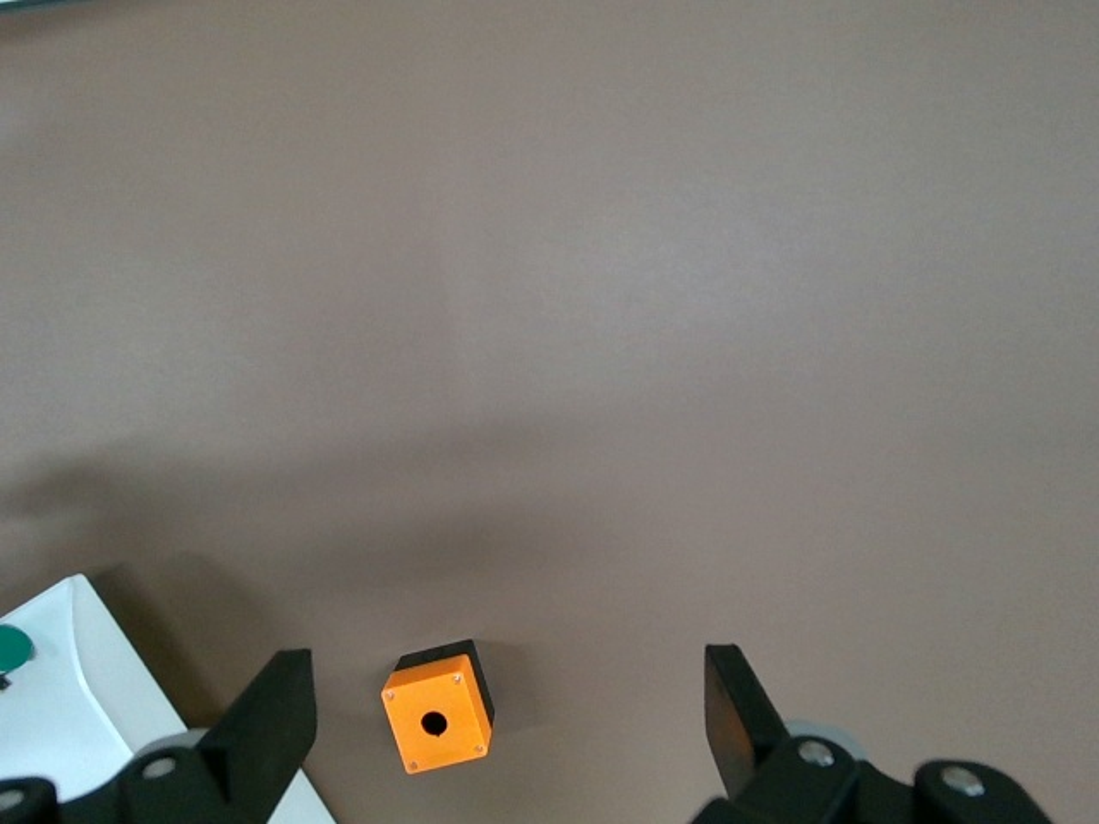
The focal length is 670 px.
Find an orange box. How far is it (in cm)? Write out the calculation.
Pixel: (440, 708)
Endpoints: (424, 653), (452, 764)
Size in the image = √((452 - 424)² + (764 - 653)²) = 114 px
Actual size ≈ 9.6 cm
Depth = focal length · actual size / size in the image = 670 · 9.6 / 114 = 56.4 cm
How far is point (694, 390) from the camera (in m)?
0.580
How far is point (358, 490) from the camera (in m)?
0.601
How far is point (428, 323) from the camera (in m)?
0.581
